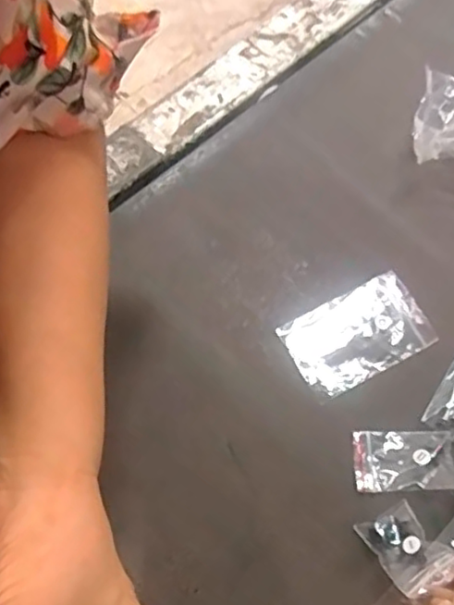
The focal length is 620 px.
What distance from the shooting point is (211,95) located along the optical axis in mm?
535

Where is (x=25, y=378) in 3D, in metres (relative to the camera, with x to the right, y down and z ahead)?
(-0.084, 0.033, 0.257)

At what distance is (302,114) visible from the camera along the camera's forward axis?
51.9 cm

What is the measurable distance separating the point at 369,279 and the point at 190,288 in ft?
0.40

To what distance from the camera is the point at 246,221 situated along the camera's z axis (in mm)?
462

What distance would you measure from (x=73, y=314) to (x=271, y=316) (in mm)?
180

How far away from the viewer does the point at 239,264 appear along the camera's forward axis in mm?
447

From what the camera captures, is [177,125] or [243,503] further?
[177,125]

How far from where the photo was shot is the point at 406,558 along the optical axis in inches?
13.05

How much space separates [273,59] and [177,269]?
211 mm

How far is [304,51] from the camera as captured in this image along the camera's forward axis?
559 millimetres

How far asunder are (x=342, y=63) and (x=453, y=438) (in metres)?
0.32

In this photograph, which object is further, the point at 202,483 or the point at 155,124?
the point at 155,124

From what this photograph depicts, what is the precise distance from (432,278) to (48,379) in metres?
0.29

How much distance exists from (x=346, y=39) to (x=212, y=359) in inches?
11.81

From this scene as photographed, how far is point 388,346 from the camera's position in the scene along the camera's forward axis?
1.356ft

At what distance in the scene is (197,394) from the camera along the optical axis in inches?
15.82

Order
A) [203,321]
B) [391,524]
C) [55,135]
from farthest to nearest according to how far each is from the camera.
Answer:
[203,321]
[391,524]
[55,135]

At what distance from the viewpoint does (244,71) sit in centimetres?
54.8

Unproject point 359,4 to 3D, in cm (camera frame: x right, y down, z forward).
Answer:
(11.0, -24.0, 58.2)

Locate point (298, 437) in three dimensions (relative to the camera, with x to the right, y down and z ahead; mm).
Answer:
(45, 86, 387)

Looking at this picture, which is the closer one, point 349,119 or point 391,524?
point 391,524

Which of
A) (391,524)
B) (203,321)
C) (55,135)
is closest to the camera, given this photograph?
(55,135)
